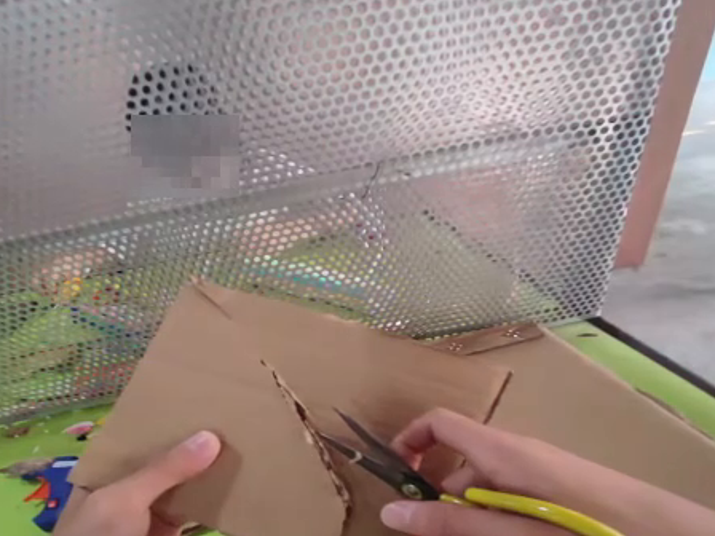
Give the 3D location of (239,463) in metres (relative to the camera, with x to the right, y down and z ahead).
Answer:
(-0.057, 0.123, 0.219)

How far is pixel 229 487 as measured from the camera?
21.2 cm

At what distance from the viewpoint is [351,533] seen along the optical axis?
0.714ft

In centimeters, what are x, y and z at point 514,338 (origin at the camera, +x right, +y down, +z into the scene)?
(18.4, 11.0, 60.5)

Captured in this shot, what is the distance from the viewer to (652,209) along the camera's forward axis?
2506mm

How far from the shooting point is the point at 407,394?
0.811ft

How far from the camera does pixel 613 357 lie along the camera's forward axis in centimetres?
55.6

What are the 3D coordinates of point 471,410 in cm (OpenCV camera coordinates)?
(5.9, 9.4, 24.7)

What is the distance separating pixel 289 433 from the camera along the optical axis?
227 mm

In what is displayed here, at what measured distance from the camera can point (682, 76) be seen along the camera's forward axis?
6.758ft

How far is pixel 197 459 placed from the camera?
21.0 cm

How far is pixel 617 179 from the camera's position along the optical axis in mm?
567
